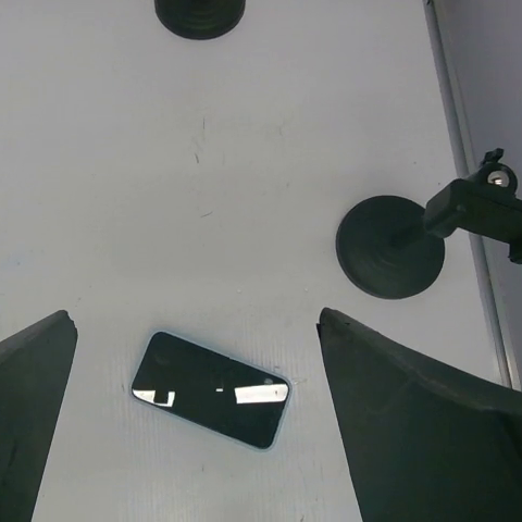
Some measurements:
| the wall rail seen at (459,163) distance from lens | 48 cm |
| the phone seen at (211,389) real-world length | 15 cm |
| the phone seen at (211,389) grip opening | 7 cm |
| range the wall rail seen at (459,163) to the phone seen at (211,389) | 38 cm |
